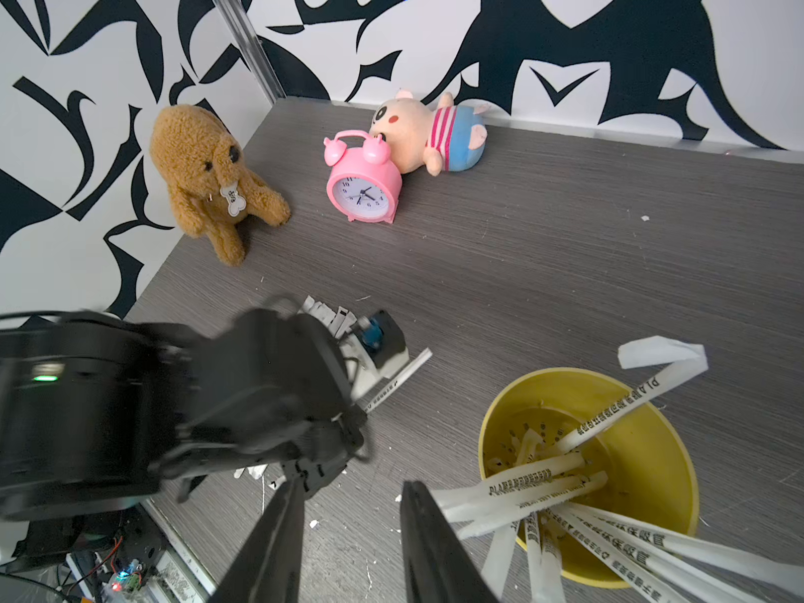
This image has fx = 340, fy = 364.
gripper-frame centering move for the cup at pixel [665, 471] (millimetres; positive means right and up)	[191, -92]
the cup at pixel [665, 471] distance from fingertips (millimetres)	228
